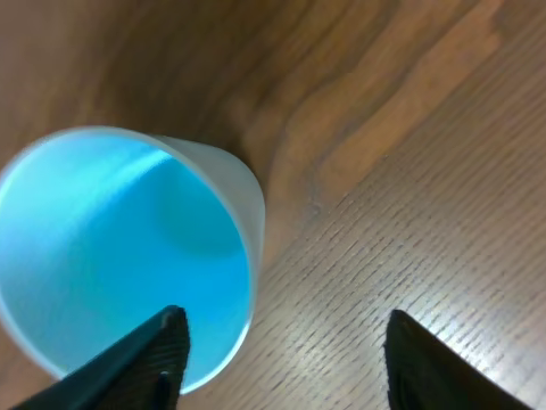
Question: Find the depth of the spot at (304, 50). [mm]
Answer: 156 millimeters

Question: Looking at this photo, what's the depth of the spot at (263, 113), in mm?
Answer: 164 millimeters

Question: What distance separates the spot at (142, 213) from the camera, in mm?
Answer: 169 millimeters

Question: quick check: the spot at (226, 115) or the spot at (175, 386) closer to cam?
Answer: the spot at (175, 386)

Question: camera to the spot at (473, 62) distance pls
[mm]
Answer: 148 millimeters

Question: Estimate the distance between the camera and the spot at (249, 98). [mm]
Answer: 163 millimeters

